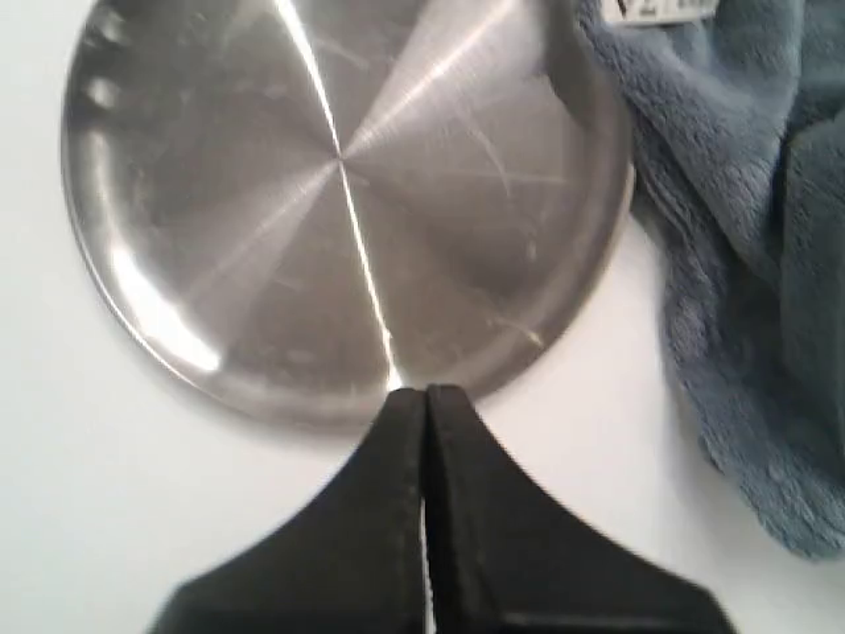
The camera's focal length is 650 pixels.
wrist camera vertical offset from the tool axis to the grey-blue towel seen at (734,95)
5.4 cm up
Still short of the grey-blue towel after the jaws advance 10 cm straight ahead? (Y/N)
Y
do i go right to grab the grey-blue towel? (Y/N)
Y
